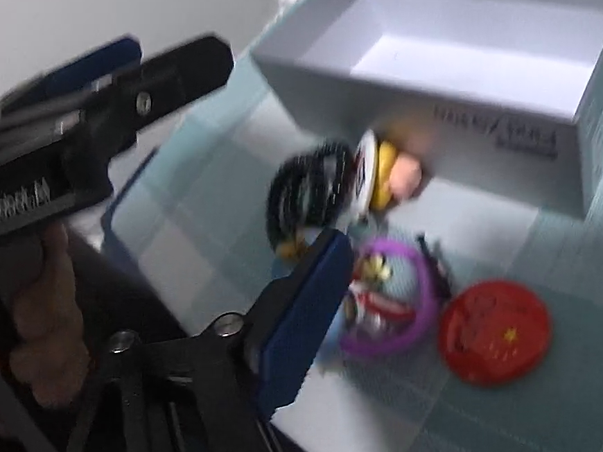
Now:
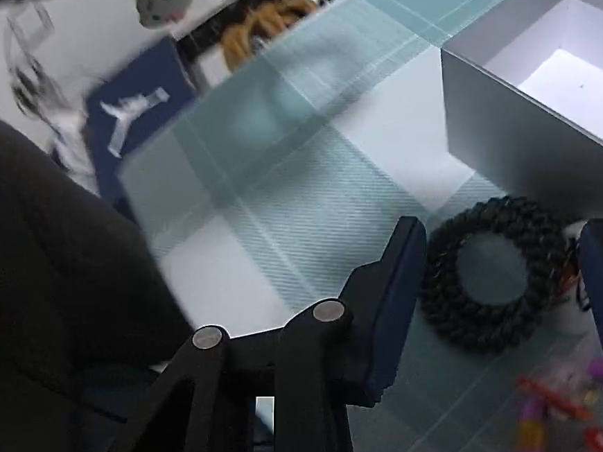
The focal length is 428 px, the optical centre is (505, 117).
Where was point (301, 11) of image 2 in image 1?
hidden
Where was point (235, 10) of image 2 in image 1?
hidden
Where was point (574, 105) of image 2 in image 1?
[389, 70]
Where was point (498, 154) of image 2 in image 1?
[313, 113]
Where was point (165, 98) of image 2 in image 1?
hidden
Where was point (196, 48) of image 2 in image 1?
hidden
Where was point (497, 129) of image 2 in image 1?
[300, 93]
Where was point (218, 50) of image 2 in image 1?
hidden
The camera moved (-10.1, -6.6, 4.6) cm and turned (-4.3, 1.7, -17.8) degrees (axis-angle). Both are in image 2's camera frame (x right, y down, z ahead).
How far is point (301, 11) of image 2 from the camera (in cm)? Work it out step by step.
Match in image 1: hidden, so can't triangulate
Depth by eye ~ 76.9 cm
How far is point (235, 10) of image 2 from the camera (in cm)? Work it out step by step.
Match in image 1: hidden, so can't triangulate
Depth by eye ~ 82.1 cm
